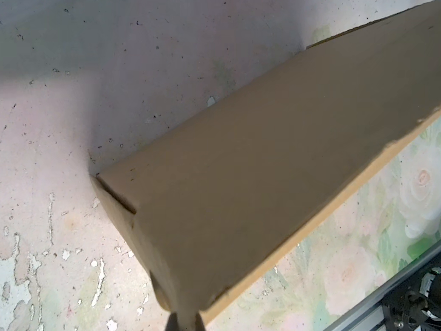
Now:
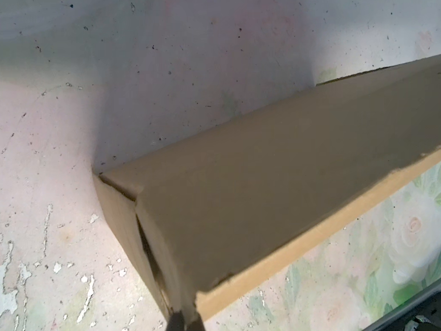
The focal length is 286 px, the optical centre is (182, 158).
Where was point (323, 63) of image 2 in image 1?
[315, 21]
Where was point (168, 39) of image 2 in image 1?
[152, 13]
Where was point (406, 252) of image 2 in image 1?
[417, 206]
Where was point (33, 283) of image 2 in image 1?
[44, 272]
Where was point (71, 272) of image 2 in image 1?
[80, 258]
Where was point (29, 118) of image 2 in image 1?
[20, 108]
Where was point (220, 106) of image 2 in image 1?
[213, 76]
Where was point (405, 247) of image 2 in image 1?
[415, 201]
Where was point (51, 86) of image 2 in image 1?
[38, 73]
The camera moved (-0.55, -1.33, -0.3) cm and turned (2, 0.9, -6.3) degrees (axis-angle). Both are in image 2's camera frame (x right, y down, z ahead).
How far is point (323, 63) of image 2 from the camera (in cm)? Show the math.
In image 1: (315, 21)
Lens distortion: small, but non-square pixels can throw off triangulation
Depth ≈ 36.3 cm
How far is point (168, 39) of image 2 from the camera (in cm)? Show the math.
In image 1: (152, 13)
Lens distortion: small, but non-square pixels can throw off triangulation
Depth ≈ 28.1 cm
